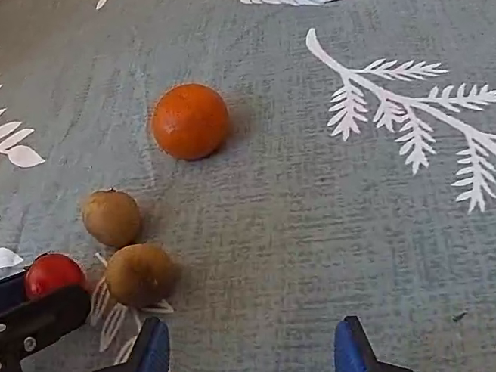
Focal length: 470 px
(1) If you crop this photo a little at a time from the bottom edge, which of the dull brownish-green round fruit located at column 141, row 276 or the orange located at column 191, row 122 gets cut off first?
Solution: The dull brownish-green round fruit.
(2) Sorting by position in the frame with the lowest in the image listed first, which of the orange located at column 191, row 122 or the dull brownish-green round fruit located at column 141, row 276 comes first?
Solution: The dull brownish-green round fruit.
